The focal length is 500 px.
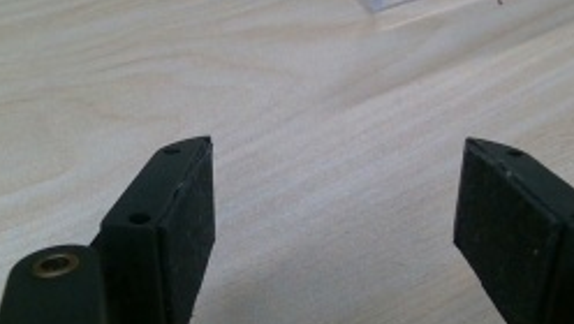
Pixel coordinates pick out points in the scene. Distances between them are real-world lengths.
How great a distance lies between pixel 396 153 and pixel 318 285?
48 millimetres

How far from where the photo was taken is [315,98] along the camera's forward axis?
0.159 meters

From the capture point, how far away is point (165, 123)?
0.499ft

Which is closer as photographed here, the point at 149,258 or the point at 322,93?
the point at 149,258

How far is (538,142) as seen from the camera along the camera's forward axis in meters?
0.154

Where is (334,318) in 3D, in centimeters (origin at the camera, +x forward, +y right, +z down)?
(12.4, 1.2, 3.9)

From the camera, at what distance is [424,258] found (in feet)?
0.437

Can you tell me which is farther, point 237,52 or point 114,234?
point 237,52

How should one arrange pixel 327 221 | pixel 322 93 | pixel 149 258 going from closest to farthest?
pixel 149 258
pixel 327 221
pixel 322 93

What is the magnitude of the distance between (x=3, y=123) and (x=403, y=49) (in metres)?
0.128

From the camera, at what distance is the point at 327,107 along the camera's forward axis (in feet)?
0.517

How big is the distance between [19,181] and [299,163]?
0.078 m

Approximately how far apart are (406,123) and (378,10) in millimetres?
48

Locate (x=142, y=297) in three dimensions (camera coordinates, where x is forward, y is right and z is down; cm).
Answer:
(7.5, -2.1, 2.0)

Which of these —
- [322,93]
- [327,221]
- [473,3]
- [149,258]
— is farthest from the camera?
[473,3]

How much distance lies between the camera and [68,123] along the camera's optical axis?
15.1 centimetres

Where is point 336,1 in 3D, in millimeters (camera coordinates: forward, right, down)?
(182, 18, -58)

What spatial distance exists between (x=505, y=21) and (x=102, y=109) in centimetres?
14.2

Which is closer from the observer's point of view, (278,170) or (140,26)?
(278,170)

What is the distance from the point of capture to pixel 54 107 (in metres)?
0.153

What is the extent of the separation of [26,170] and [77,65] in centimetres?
3.9

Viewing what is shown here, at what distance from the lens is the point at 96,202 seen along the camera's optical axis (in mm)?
138

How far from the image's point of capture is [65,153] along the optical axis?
0.478 ft
